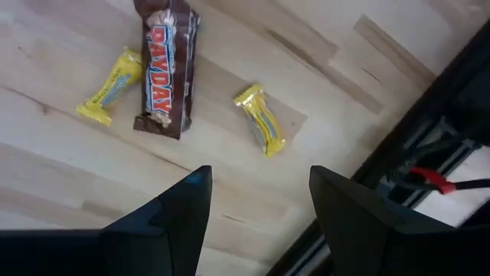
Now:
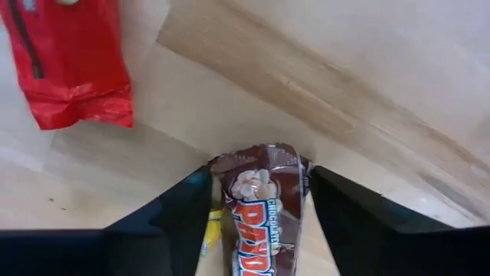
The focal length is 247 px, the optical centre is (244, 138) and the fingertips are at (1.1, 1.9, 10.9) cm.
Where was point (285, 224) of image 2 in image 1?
[177, 43]
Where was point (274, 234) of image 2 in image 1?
[171, 51]
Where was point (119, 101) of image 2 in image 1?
out of view
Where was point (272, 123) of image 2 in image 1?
out of view
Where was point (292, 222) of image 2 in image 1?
[182, 41]
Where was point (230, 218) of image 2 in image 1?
[146, 41]
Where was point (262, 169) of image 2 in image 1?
[166, 8]
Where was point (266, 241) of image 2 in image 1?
[166, 57]
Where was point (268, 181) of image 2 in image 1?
[169, 14]
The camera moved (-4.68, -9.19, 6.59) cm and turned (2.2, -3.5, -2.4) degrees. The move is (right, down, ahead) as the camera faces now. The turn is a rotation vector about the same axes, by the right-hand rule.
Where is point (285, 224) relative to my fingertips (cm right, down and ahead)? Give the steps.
Match in image 1: (177, 43)
Lens distortion: small
With the camera's turn undone = (177, 43) rotated by (-2.2, 3.5, 2.4) degrees = (197, 53)
Shift in y = 53 - 224 = -171 px
Pixels from centre = 53 - 138 = -85 px
Depth = (focal length * move down - pixels from centre * move ahead) / shift = (247 * (-9.19) - (-85) * 6.59) / (-171) = (-2269.93 - (-560.15)) / (-171) = -1709.78 / (-171) = 10.0 cm
Right of the camera = (x - centre x) * depth / focal length = (285 - 244) * 10.0 / 247 = 1.7 cm
Down from the camera = (y - centre y) * depth / focal length = (224 - 138) * 10.0 / 247 = 3.5 cm
Offset = (right, down, depth) - fingertips = (1.7, 3.5, 10.0) - (1.1, 1.9, 10.9) = (0.6, 1.6, -0.9) cm
Between the fingers? maybe
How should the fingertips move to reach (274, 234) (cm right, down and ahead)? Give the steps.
Match in image 1: (171, 51)
Lens distortion: small
With the camera's turn undone = (171, 51) rotated by (-2.2, 3.5, 2.4) degrees = (191, 60)
Shift in y = 60 - 234 = -174 px
Pixels from centre = 60 - 138 = -78 px
Depth = (focal length * move down - pixels from centre * move ahead) / shift = (247 * (-9.19) - (-78) * 6.59) / (-174) = (-2269.93 - (-514.02)) / (-174) = -1755.91 / (-174) = 10.1 cm
Right of the camera = (x - centre x) * depth / focal length = (274 - 244) * 10.1 / 247 = 1.2 cm
Down from the camera = (y - centre y) * depth / focal length = (234 - 138) * 10.1 / 247 = 3.9 cm
Offset = (right, down, depth) - fingertips = (1.2, 3.9, 10.1) - (1.1, 1.9, 10.9) = (0.1, 2.0, -0.8) cm
Between the fingers? maybe
